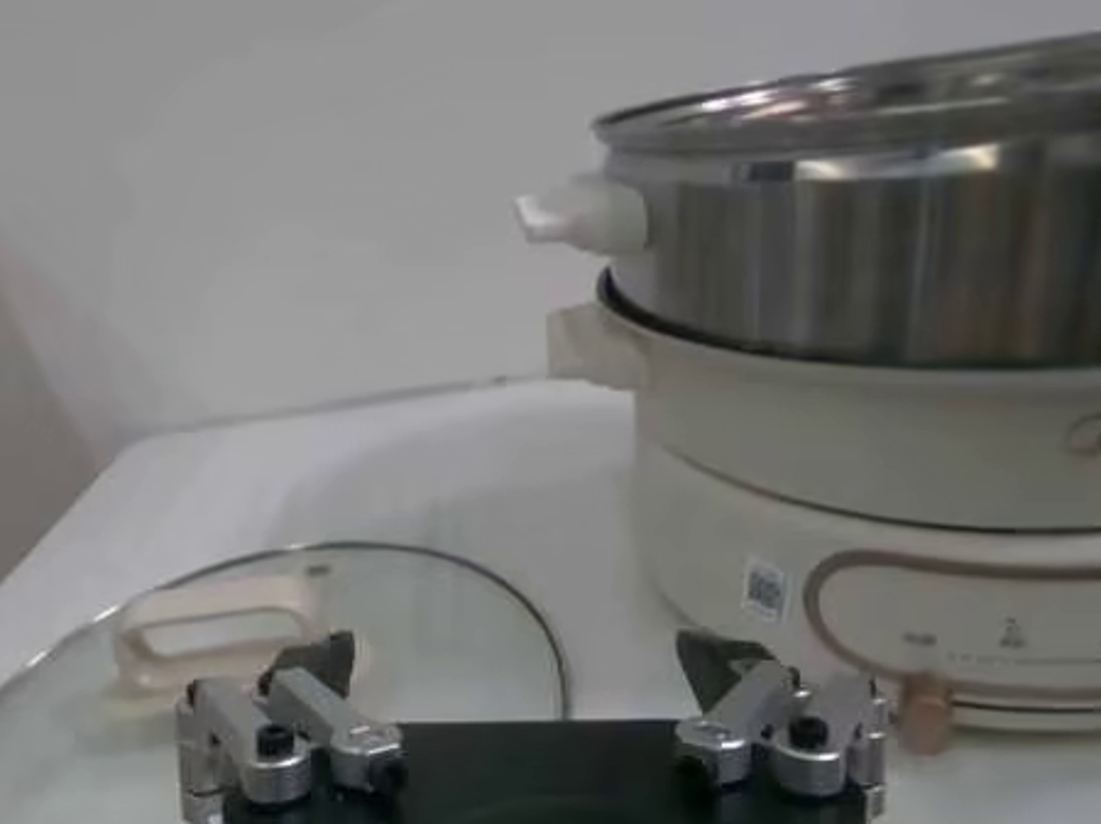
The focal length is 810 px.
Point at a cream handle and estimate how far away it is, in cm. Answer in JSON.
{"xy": [280, 595], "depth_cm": 32.6}
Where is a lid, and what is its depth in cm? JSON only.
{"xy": [45, 788], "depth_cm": 33.2}
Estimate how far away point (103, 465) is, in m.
0.71
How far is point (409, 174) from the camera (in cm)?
62.1
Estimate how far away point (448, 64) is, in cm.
58.9
